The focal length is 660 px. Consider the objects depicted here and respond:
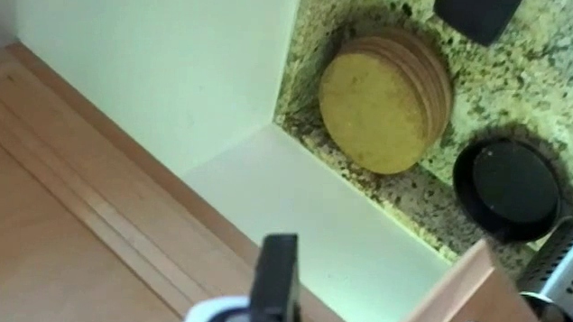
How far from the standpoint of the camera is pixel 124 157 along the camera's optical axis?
53.3 centimetres

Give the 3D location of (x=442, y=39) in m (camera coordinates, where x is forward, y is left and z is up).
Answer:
(0.889, -0.211, 0.164)

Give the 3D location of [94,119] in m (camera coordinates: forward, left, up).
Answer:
(0.565, 0.155, 0.033)

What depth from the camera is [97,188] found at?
1.678 ft

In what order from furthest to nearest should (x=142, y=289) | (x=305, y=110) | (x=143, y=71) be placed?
(x=305, y=110) → (x=143, y=71) → (x=142, y=289)

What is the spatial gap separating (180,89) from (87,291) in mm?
481

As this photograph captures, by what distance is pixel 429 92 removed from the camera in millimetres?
871

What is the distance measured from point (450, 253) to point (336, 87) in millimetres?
300

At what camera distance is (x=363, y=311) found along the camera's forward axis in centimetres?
89.4

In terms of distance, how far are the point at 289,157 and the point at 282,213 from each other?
0.404 ft

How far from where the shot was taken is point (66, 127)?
21.65 inches

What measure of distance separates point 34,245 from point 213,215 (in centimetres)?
12.4

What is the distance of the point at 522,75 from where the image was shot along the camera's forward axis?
0.83 metres

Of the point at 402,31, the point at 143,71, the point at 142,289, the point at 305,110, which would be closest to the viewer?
the point at 142,289

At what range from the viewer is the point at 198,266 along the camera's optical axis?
0.47m

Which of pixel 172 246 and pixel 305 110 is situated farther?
pixel 305 110

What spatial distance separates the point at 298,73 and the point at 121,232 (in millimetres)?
614

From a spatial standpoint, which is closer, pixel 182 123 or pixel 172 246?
pixel 172 246

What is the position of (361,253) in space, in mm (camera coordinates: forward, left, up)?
(969, -111, -138)

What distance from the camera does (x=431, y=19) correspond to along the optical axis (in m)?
0.89

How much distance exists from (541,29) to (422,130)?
0.20 metres

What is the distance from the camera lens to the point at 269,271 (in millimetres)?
136

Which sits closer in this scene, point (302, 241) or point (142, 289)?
point (142, 289)
